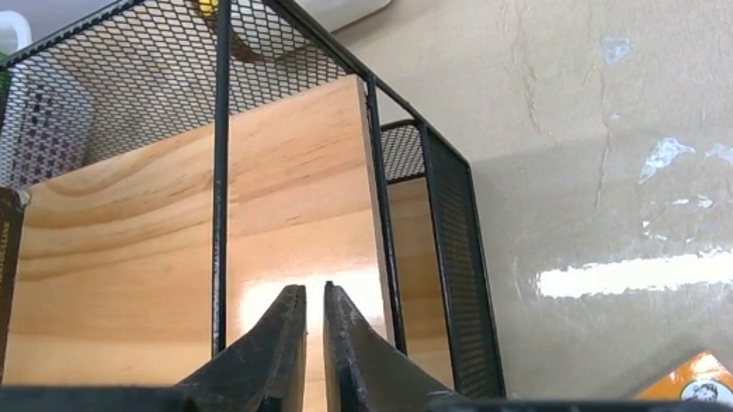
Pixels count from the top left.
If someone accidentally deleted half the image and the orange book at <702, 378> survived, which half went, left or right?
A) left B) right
A
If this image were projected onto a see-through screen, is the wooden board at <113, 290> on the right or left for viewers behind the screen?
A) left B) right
B
